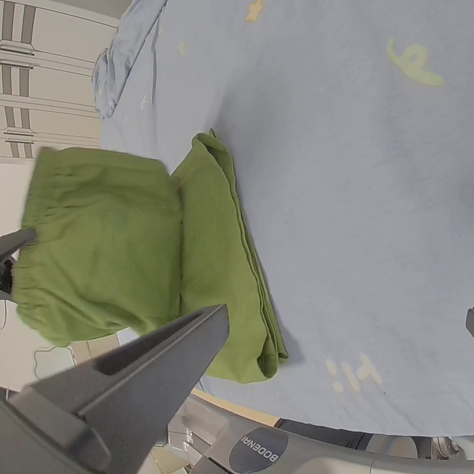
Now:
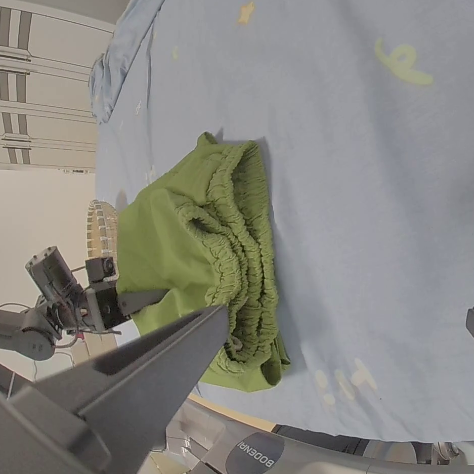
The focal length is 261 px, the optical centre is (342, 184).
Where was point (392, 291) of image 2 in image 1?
[399, 286]
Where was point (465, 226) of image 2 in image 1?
[472, 225]
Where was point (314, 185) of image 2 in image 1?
[323, 182]
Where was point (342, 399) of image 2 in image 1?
[349, 392]
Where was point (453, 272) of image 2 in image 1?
[459, 269]
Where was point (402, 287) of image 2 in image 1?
[409, 283]
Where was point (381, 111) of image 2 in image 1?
[391, 110]
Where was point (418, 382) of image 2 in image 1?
[422, 376]
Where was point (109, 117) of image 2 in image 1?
[113, 111]
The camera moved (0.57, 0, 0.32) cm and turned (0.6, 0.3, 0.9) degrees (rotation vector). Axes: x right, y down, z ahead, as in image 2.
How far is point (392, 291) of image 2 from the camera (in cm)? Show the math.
Same point in image 1: (399, 286)
Lens distortion: too large to triangulate
Depth by eye ≈ 15.8 cm
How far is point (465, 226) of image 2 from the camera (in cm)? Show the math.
Same point in image 1: (472, 225)
Lens distortion: too large to triangulate
Depth by eye ≈ 13.5 cm
